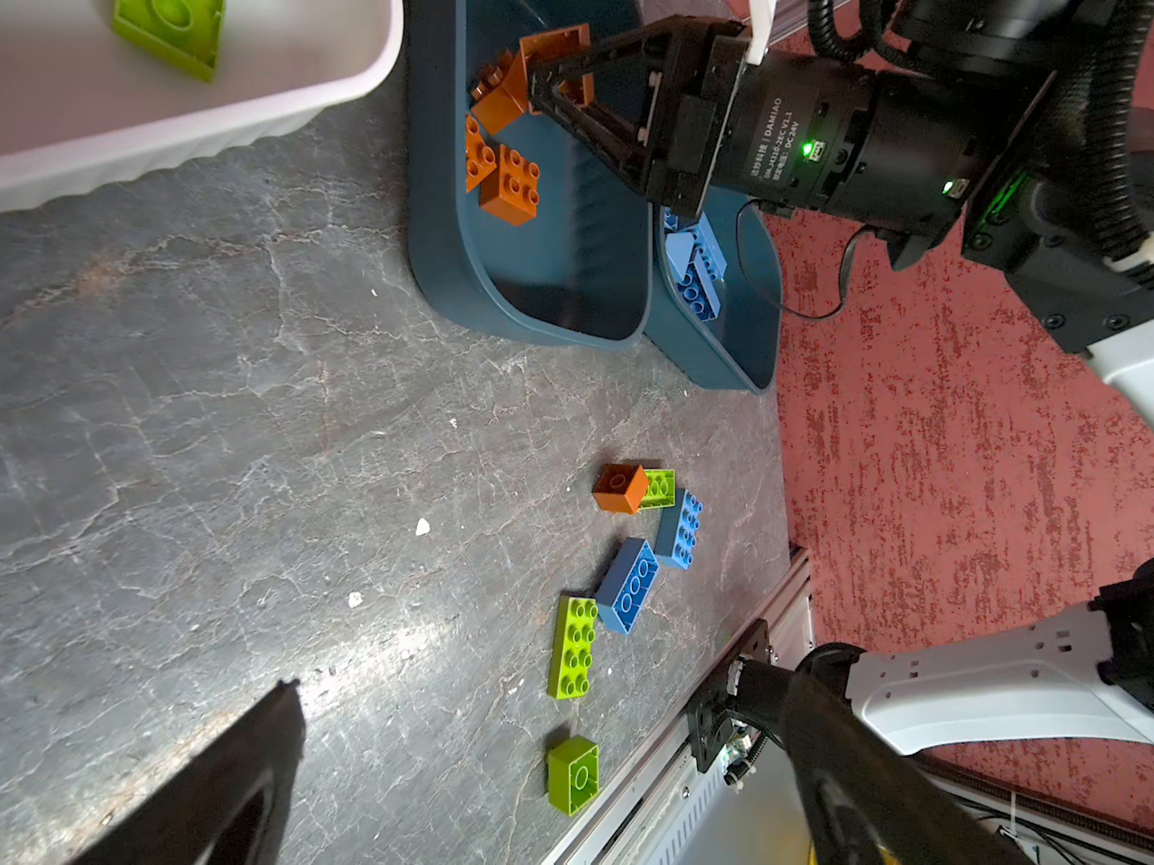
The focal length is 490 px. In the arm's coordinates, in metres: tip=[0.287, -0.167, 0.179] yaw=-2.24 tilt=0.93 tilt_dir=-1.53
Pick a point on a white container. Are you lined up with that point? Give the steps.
White container: pixel (12, 109)
Going straight down, the gripper lands at: (255, 581)
Gap right in the picture ≈ -0.081 m
Gap up in the picture ≈ 0.156 m
Picture right, in the arm's axes = (cos(yaw), sin(yaw)) = (cos(-2.24), sin(-2.24)) = (-0.620, -0.784)
Picture up, in the arm's axes = (-sin(yaw), cos(yaw)) = (0.784, -0.620)
Move = gap right * picture right + gap up * picture up = -0.081 * (-0.620, -0.784) + 0.156 * (0.784, -0.620) = (0.173, -0.033) m
New position = tip + move = (0.287, -0.167) + (0.173, -0.033) = (0.460, -0.200) m
Distance to move = sqrt(0.173^2 + (-0.033)^2) = 0.176 m
Lined up (within 0.02 m)? 0.176 >= 0.02, so no
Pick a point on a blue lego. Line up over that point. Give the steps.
Blue lego: pixel (628, 581)
Going straight down, the gripper lands at: (255, 581)
Gap right in the picture ≈ 0.257 m
Gap up in the picture ≈ -0.035 m
Picture right, in the arm's axes = (cos(yaw), sin(yaw)) = (cos(-2.24), sin(-2.24)) = (-0.620, -0.784)
Picture up, in the arm's axes = (-sin(yaw), cos(yaw)) = (0.784, -0.620)
Move = gap right * picture right + gap up * picture up = 0.257 * (-0.620, -0.784) + (-0.035) * (0.784, -0.620) = (-0.187, -0.180) m
New position = tip + move = (0.287, -0.167) + (-0.187, -0.180) = (0.100, -0.347) m
Distance to move = sqrt((-0.187)^2 + (-0.180)^2) = 0.260 m
Lined up to begin with (within 0.02 m)? 0.260 >= 0.02, so no
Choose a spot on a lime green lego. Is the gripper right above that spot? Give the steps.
Lime green lego: pixel (181, 37)
Going straight down, the gripper lands at: (255, 581)
Gap right in the picture ≈ -0.041 m
Gap up in the picture ≈ 0.198 m
Picture right, in the arm's axes = (cos(yaw), sin(yaw)) = (cos(-2.24), sin(-2.24)) = (-0.620, -0.784)
Picture up, in the arm's axes = (-sin(yaw), cos(yaw)) = (0.784, -0.620)
Move = gap right * picture right + gap up * picture up = -0.041 * (-0.620, -0.784) + 0.198 * (0.784, -0.620) = (0.181, -0.091) m
New position = tip + move = (0.287, -0.167) + (0.181, -0.091) = (0.468, -0.258) m
Distance to move = sqrt(0.181^2 + (-0.091)^2) = 0.203 m
Lined up (within 0.02 m)? 0.203 >= 0.02, so no
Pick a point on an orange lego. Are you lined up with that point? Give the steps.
Orange lego: pixel (623, 481)
Going straight down, the gripper lands at: (255, 581)
Gap right in the picture ≈ 0.251 m
Gap up in the picture ≈ 0.038 m
Picture right, in the arm's axes = (cos(yaw), sin(yaw)) = (cos(-2.24), sin(-2.24)) = (-0.620, -0.784)
Picture up, in the arm's axes = (-sin(yaw), cos(yaw)) = (0.784, -0.620)
Move = gap right * picture right + gap up * picture up = 0.251 * (-0.620, -0.784) + 0.038 * (0.784, -0.620) = (-0.126, -0.220) m
New position = tip + move = (0.287, -0.167) + (-0.126, -0.220) = (0.161, -0.387) m
Distance to move = sqrt((-0.126)^2 + (-0.220)^2) = 0.254 m
Lined up (within 0.02 m)? 0.254 >= 0.02, so no
